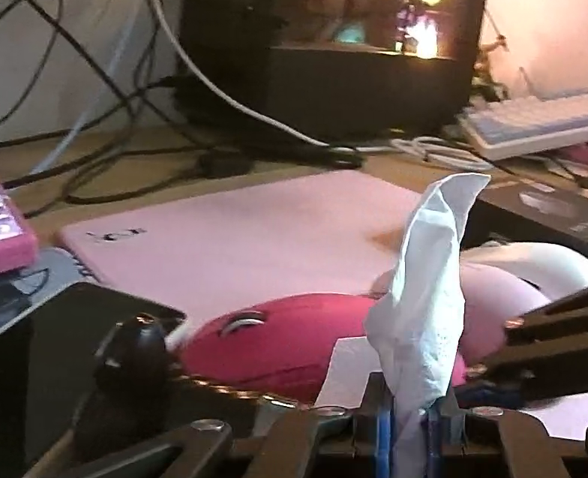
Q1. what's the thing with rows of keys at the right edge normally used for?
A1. typing on a computer

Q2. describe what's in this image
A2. A gripper holds up a twisted piece of white tissue over a cluttered desk with computer mice, a pink pad-like item, a keyboard and loose cables.

Q3. The white tissue located at (419, 299) nearer to the lens than the spot at pixel (244, 351)? (yes/no)
A3. Yes.

Q4. I want to know how far the spot at pixel (55, 243) is from the camera. (in inches)
A4. 13

Q5. How far away does the spot at pixel (46, 64) sit from the point where this was shot, in inches?
A5. 22

